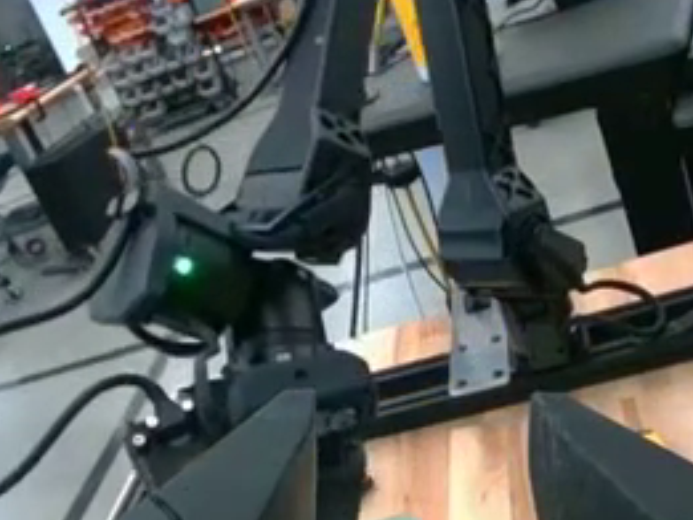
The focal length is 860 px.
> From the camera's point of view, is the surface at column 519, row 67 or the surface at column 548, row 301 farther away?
the surface at column 519, row 67
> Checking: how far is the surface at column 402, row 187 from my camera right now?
1.266 m
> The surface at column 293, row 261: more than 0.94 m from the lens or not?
no
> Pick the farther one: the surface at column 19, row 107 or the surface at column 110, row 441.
the surface at column 19, row 107
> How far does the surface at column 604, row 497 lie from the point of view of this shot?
0.081 m
